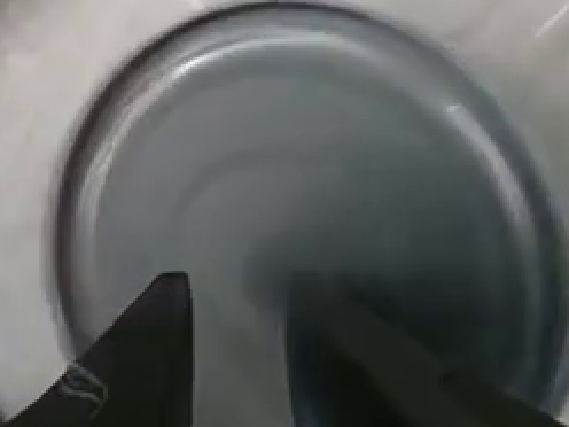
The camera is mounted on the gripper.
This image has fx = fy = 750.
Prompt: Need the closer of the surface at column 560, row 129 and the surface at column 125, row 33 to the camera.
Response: The surface at column 560, row 129 is the nearer one.

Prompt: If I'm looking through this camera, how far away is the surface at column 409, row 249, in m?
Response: 0.121 meters.

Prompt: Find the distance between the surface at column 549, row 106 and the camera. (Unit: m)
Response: Close to 0.132 meters.

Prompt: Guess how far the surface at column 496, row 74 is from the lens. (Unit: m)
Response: Looks like 0.134 meters.

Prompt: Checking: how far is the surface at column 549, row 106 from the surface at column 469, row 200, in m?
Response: Close to 0.026 meters.

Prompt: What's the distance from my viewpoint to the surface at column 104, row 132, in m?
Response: It's 0.132 meters away.

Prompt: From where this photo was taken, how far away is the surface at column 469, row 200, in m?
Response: 0.119 meters.

